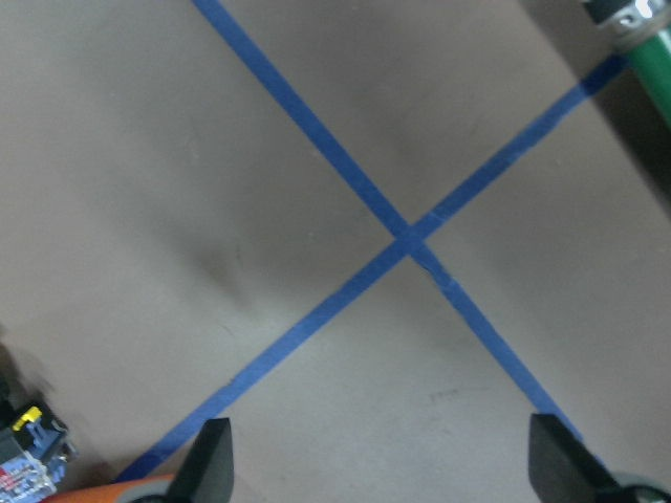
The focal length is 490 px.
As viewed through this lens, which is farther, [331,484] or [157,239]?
[331,484]

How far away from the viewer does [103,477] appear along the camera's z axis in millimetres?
252

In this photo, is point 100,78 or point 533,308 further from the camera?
point 533,308

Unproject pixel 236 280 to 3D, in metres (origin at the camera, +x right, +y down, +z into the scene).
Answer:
(-0.052, 0.014, 0.246)

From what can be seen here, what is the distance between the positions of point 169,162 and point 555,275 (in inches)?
8.13

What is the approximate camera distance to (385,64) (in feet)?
0.787

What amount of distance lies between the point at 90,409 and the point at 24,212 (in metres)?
0.103

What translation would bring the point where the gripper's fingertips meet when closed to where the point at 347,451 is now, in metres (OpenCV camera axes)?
(-0.008, 0.049, 0.100)

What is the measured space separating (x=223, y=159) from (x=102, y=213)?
65 mm

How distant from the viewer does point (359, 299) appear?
252 mm

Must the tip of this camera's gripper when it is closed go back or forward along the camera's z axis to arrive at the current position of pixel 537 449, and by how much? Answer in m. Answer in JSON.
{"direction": "back", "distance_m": 0.022}

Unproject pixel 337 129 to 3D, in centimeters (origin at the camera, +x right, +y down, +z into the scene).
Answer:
(-0.1, -6.2, 24.2)

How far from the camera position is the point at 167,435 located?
0.826 feet

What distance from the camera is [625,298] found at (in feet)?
0.864

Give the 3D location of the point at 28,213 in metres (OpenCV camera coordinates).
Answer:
(-0.149, -0.019, 0.234)

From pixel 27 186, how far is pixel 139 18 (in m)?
0.096

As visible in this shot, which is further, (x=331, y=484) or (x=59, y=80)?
(x=331, y=484)

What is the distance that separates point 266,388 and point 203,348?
1.51 inches

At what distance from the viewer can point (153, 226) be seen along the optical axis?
0.786 ft

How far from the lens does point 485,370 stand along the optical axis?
0.262 meters

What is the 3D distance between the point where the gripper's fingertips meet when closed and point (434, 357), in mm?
106

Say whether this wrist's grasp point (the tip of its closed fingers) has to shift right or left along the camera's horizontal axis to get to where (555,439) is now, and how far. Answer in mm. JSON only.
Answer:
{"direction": "right", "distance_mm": 44}

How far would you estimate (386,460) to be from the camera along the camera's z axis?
26.3 centimetres

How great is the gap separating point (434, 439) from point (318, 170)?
15.7 cm

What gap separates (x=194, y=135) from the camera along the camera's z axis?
9.30 inches
